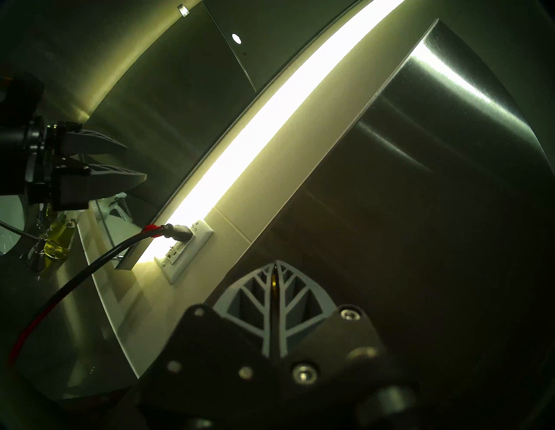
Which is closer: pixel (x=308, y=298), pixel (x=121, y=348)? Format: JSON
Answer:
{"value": "pixel (x=308, y=298)"}
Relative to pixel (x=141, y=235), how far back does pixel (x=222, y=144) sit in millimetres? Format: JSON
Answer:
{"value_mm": 62}
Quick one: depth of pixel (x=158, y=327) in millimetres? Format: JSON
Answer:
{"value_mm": 333}
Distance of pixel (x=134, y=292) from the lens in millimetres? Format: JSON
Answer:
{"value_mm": 375}
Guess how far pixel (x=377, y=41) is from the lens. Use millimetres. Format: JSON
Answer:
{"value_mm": 351}
